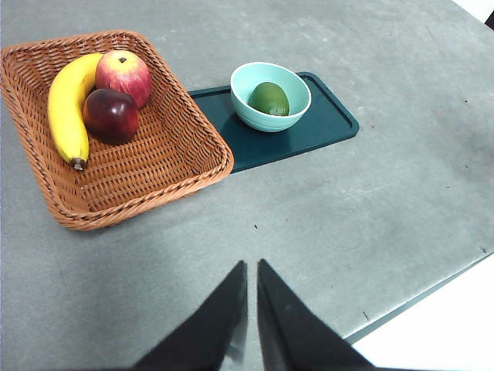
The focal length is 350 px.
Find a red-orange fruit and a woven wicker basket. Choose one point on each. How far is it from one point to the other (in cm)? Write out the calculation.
Red-orange fruit: at (123, 75), depth: about 43.1 cm
Woven wicker basket: at (182, 166), depth: about 44.9 cm
Gap across the image: about 13.0 cm
Depth gap = 44.9 - 43.1 = 1.8 cm
Total distance = sqrt(gap across the image^2 + depth gap^2) = sqrt(13.0^2 + 1.8^2) = 13.1 cm
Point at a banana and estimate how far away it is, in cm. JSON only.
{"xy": [65, 107], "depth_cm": 40.9}
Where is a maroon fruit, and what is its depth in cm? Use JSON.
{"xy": [111, 114], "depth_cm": 40.5}
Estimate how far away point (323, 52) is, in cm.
70.1
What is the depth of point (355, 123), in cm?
58.3
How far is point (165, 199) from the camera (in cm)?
36.2
